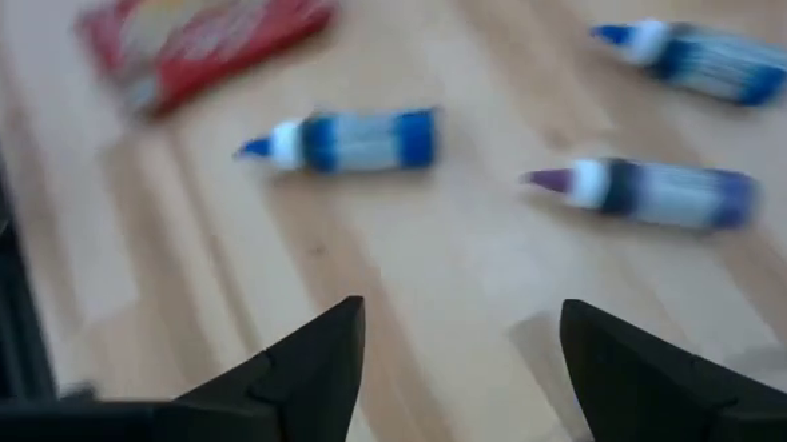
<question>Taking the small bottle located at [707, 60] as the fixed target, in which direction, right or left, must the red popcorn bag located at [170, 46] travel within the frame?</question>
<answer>Right</answer>
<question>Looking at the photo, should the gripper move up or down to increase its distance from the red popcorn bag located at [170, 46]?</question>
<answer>Down</answer>
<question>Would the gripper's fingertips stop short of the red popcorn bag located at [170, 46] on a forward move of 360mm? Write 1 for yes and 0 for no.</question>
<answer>0</answer>
